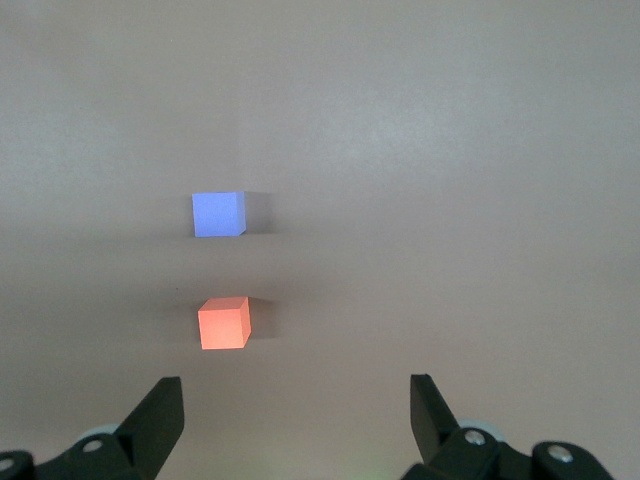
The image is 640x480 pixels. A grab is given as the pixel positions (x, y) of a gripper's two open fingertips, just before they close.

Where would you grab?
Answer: [[190, 202], [252, 208]]

